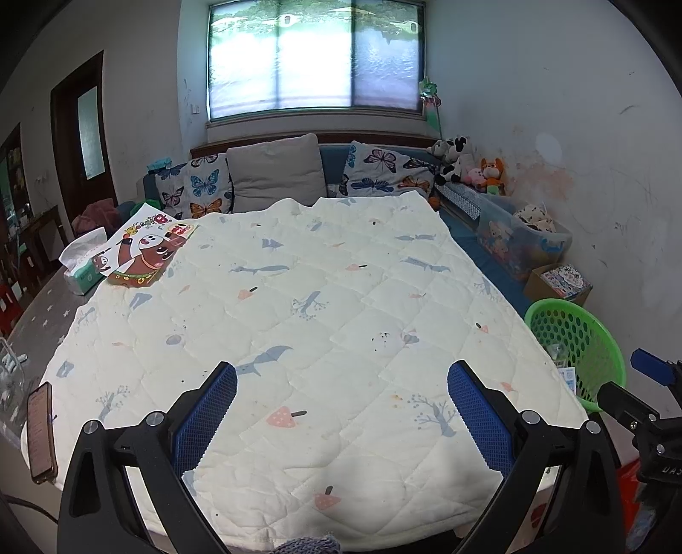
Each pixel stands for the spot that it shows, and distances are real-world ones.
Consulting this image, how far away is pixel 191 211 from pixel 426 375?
1.636 m

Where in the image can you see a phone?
(41, 430)

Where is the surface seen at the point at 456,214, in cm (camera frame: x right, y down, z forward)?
(70.2, -45.8, 142.8)

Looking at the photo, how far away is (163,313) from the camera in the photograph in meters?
0.335

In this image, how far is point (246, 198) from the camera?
4.948 ft

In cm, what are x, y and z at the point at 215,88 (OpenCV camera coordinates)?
(-115.6, -187.6, 170.0)

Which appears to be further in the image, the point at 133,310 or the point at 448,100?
the point at 448,100

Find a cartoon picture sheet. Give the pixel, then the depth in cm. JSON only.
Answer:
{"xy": [144, 252], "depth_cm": 44.8}

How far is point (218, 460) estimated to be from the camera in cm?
18.1

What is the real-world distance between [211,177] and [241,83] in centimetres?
121.4

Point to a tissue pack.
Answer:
(83, 261)

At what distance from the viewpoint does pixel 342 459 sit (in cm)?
19.2

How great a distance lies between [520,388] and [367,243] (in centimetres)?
36.7

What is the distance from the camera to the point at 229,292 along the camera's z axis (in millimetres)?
378

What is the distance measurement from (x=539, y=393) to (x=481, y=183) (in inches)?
56.28

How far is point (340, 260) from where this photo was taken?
446mm

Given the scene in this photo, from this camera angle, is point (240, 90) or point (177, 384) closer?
point (177, 384)

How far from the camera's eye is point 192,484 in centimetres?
15.6

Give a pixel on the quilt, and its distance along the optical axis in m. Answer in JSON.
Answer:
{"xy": [323, 324], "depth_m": 0.326}

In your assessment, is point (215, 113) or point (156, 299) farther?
point (215, 113)

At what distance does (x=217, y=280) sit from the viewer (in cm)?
40.2
